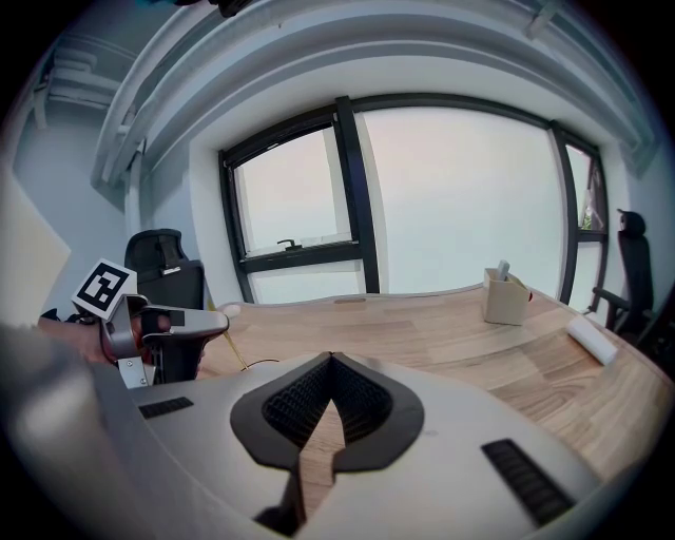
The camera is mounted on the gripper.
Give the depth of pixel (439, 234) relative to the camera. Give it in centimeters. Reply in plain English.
Somewhere near 77.0 cm.
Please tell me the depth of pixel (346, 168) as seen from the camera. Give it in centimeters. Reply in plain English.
Maybe 73.7 cm.
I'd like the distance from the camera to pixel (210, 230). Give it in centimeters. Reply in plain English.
Close to 80.6 cm.
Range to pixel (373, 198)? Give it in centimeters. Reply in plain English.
It's about 79.3 cm away.
